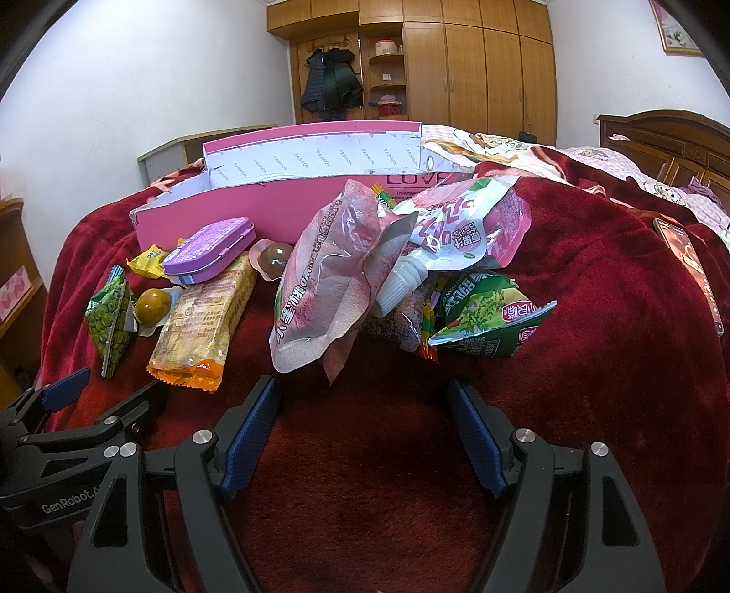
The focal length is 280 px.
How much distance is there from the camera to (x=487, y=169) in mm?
300

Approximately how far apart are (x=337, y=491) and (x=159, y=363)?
0.097 metres

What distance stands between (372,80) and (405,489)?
11.836ft

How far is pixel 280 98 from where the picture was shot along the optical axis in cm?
249.5

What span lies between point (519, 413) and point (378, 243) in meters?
0.082

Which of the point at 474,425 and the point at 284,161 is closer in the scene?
the point at 474,425

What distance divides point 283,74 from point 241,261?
144.60 inches

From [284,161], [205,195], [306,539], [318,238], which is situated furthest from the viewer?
[284,161]

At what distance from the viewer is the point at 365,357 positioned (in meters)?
0.123

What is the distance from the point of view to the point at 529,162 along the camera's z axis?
56.7 cm

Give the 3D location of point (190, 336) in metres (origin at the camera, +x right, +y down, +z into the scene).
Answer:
(-0.080, 0.014, 0.111)

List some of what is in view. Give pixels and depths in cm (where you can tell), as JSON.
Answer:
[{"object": "headboard", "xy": [662, 137]}, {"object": "pink pouch", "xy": [329, 283], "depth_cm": 9.0}, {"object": "green bag", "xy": [488, 319], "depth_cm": 10.2}, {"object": "phone", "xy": [692, 266]}]

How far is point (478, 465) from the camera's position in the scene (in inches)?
2.80

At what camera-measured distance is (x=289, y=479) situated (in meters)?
0.079

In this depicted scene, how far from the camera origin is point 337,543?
6.1 cm

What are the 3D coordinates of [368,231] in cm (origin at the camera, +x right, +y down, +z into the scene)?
(0.1, -2.4, 8.7)

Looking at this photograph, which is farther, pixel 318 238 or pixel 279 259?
pixel 279 259

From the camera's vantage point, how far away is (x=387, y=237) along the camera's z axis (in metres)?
0.089
